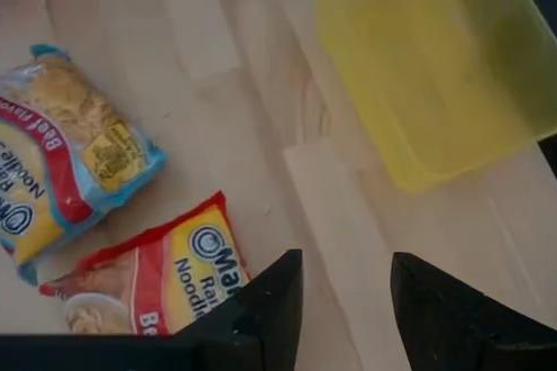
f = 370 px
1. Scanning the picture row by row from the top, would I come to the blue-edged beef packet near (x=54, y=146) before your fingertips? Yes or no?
yes
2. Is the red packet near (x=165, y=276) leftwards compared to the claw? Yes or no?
yes
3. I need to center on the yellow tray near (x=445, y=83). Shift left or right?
right
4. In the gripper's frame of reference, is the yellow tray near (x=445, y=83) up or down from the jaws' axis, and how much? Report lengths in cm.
4.8 cm up
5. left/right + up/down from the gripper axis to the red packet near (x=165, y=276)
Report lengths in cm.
10.1 cm left; 5.7 cm down
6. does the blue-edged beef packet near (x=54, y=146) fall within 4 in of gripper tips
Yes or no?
no
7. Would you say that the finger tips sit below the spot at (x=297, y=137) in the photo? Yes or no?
yes
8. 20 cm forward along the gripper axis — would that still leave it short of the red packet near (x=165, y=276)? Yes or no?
no
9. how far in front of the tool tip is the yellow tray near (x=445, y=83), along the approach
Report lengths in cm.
22.0 cm
